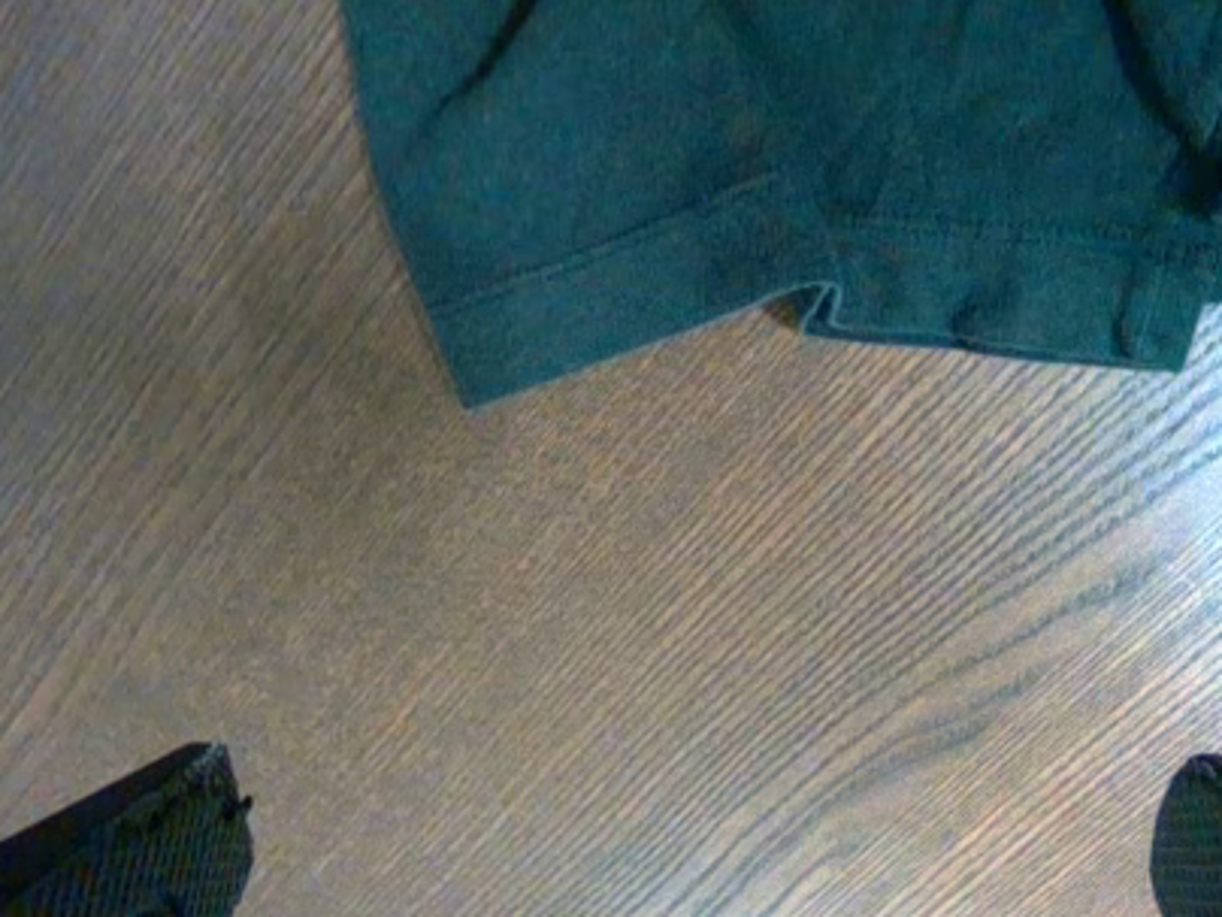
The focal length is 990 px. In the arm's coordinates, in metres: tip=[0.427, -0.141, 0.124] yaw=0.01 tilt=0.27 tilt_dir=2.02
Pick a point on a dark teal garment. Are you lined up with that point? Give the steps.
Dark teal garment: pixel (999, 125)
Spot straight below the gripper: (768, 488)
Error right in the image ≈ 0.046 m
Error up in the image ≈ 0.078 m
Image right, in the arm's axes = (cos(yaw), sin(yaw)) = (cos(0.01), sin(0.01)) = (1.000, 0.010)
Image up, in the arm's axes = (-sin(yaw), cos(yaw)) = (-0.010, 1.000)
Move = error right × image right + error up × image up = 0.046 × (1.000, 0.010) + 0.078 × (-0.010, 1.000) = (0.045, 0.078) m
New position = tip + move = (0.427, -0.141) + (0.045, 0.078) = (0.472, -0.063) m
Length of the move = √(0.045² + 0.078²) = 0.090 m
Lined up (within 0.02 m)? 0.090 ≥ 0.02, so no
